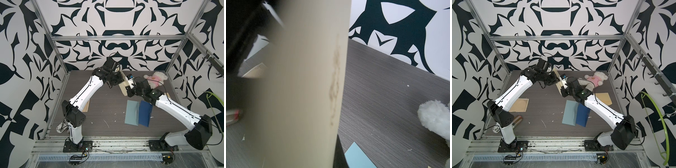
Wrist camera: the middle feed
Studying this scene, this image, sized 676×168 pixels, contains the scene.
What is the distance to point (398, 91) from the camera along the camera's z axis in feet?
1.216

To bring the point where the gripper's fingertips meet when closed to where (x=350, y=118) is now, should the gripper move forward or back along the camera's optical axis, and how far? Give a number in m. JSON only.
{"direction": "forward", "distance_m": 0.231}

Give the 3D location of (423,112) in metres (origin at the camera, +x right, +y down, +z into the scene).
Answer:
(0.225, 0.070, 0.255)

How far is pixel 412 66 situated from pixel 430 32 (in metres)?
0.126

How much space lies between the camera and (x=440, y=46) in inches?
14.05

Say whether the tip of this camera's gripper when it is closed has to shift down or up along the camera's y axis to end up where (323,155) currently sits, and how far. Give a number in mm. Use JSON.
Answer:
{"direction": "down", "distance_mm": 147}

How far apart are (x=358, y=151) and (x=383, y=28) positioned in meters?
0.462

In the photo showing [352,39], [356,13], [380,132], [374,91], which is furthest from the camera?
[352,39]

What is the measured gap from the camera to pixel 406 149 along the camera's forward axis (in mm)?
282

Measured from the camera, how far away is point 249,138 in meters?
0.306

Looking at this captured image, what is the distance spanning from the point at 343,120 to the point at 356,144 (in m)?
0.076

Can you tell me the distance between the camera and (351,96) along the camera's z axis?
36.5 cm

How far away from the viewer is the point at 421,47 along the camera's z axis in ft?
1.283

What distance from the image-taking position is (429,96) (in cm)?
35.8

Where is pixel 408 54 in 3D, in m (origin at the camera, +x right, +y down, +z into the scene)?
(0.314, -0.122, 0.434)

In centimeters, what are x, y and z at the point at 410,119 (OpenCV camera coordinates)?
(23.9, 11.0, 32.0)

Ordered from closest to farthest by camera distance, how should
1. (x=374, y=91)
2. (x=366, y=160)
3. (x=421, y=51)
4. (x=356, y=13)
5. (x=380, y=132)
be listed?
(x=366, y=160) → (x=380, y=132) → (x=374, y=91) → (x=421, y=51) → (x=356, y=13)

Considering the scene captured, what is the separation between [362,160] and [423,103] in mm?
284

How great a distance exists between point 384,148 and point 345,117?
139mm

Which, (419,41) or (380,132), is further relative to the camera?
(419,41)

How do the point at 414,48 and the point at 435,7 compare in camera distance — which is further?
the point at 414,48

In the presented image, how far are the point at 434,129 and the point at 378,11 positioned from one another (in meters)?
0.417

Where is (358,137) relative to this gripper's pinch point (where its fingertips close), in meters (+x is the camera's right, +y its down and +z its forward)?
(0.068, 0.106, 0.204)

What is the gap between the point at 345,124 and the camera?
0.318 meters

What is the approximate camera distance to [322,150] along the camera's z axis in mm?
279

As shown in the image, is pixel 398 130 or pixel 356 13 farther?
pixel 356 13

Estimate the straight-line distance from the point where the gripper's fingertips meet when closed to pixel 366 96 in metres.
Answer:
0.292
